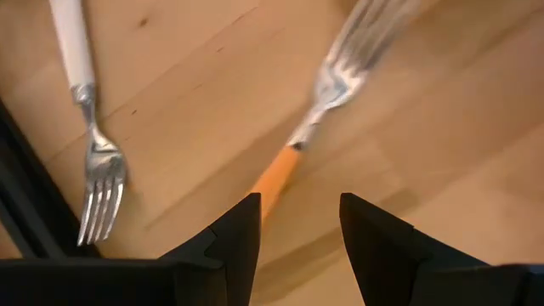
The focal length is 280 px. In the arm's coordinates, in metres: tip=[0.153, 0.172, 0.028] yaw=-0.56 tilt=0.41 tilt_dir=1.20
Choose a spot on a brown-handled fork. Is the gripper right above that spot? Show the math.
Brown-handled fork: at (292, 157)
Where the gripper would land: (299, 193)
Offset right in the picture: about -0.004 m
Offset up in the picture: about 0.020 m
Picture right, in the arm's axes = (cos(yaw), sin(yaw)) = (cos(-0.56), sin(-0.56)) = (0.847, -0.531)
Picture up, in the arm's axes = (-sin(yaw), cos(yaw)) = (0.531, 0.847)
Move = offset right * picture right + offset up * picture up = -0.004 * (0.847, -0.531) + 0.020 * (0.531, 0.847) = (0.007, 0.019) m
New position = tip + move = (0.153, 0.172) + (0.007, 0.019) = (0.160, 0.191) m
Distance to move = sqrt(0.007^2 + 0.019^2) = 0.02025 m
Lined up (within 0.02 m)? 0.02025 >= 0.02, so no
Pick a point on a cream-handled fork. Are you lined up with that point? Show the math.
Cream-handled fork: at (89, 110)
Where the gripper would land: (299, 193)
Offset right in the picture: about -0.126 m
Offset up in the picture: about 0.050 m
Picture right, in the arm's axes = (cos(yaw), sin(yaw)) = (cos(-0.56), sin(-0.56)) = (0.847, -0.531)
Picture up, in the arm's axes = (-sin(yaw), cos(yaw)) = (0.531, 0.847)
Move = offset right * picture right + offset up * picture up = -0.126 * (0.847, -0.531) + 0.050 * (0.531, 0.847) = (-0.080, 0.109) m
New position = tip + move = (0.153, 0.172) + (-0.080, 0.109) = (0.073, 0.281) m
Distance to move = sqrt((-0.080)^2 + 0.109^2) = 0.135 m
Lined up (within 0.02 m)? 0.135 >= 0.02, so no
